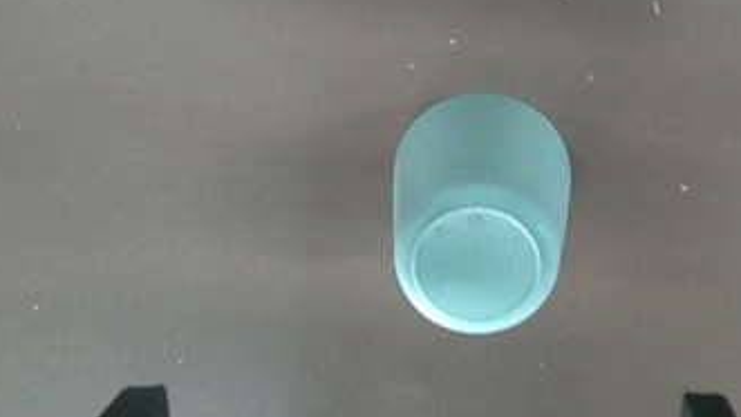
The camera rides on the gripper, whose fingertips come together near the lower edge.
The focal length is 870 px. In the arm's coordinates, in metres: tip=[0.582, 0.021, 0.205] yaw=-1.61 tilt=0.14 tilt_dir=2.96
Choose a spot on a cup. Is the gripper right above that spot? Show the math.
Cup: at (480, 216)
Going straight down, the gripper lands at: (463, 168)
Offset right in the picture ≈ 0.005 m
Offset up in the picture ≈ -0.012 m
Picture right, in the arm's axes = (cos(yaw), sin(yaw)) = (cos(-1.61), sin(-1.61)) = (-0.039, -0.999)
Picture up, in the arm's axes = (-sin(yaw), cos(yaw)) = (0.999, -0.039)
Move = offset right × picture right + offset up × picture up = 0.005 × (-0.039, -0.999) + (-0.012) × (0.999, -0.039) = (-0.012, -0.005) m
Goal = tip + move = (0.582, 0.021) + (-0.012, -0.005) = (0.570, 0.016) m
Length of the move = √((-0.012)² + (-0.005)²) = 0.013 m
Lined up (within 0.02 m)? 0.013 < 0.02, so yes
